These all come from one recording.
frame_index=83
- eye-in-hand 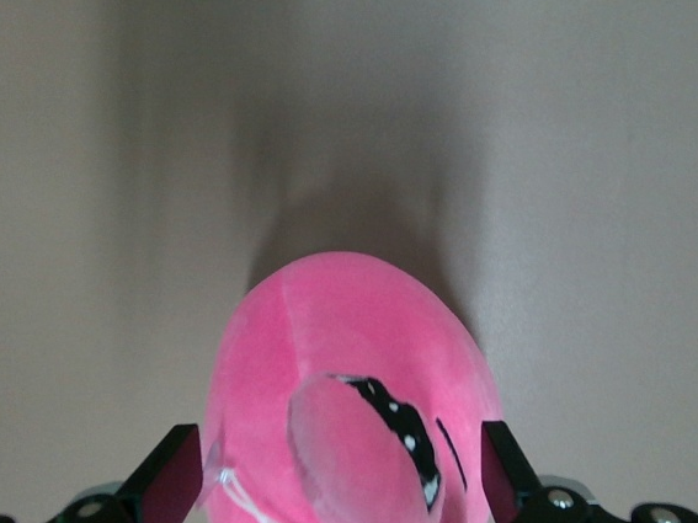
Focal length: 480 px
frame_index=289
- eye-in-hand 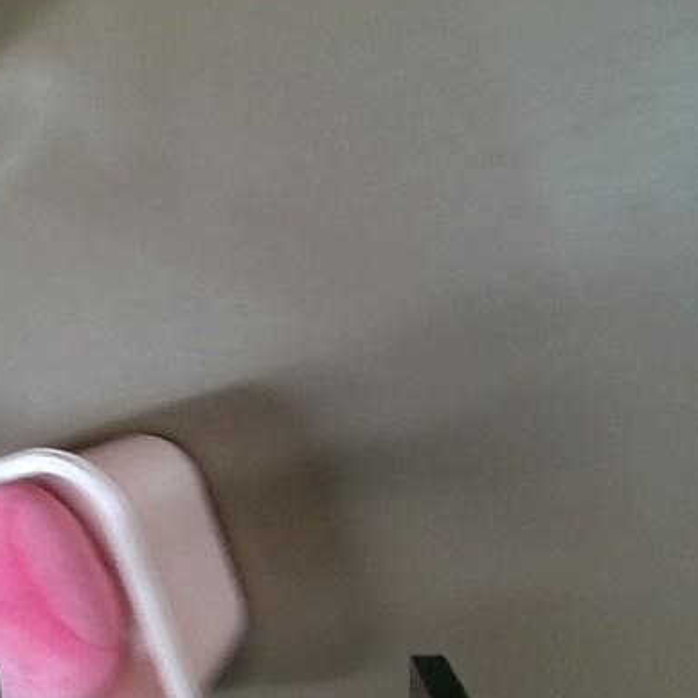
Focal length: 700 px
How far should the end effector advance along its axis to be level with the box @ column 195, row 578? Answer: 32.1 cm
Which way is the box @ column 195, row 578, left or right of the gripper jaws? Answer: left
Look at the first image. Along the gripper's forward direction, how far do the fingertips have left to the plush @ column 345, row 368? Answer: 2.0 cm
